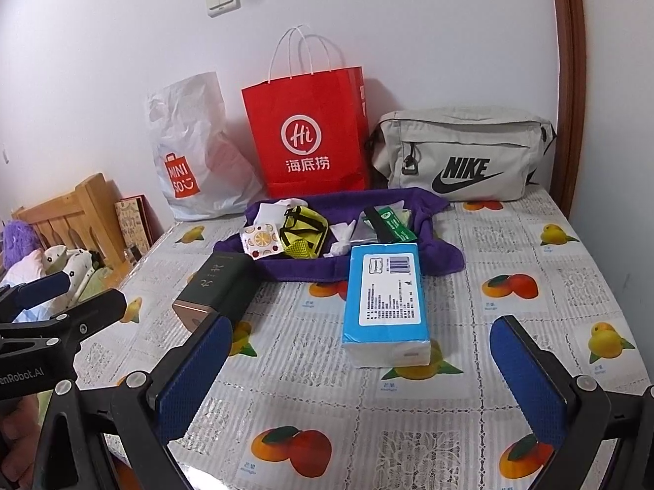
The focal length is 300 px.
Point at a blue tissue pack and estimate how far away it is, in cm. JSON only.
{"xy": [386, 332], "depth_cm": 29.0}
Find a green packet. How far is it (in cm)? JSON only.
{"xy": [403, 234], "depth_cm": 45.2}
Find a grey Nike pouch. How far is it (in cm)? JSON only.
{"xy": [458, 152], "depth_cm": 54.5}
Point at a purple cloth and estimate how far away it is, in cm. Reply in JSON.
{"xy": [441, 259], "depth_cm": 42.5}
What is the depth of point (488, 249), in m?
0.462
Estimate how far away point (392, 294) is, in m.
0.330
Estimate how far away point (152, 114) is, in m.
0.502
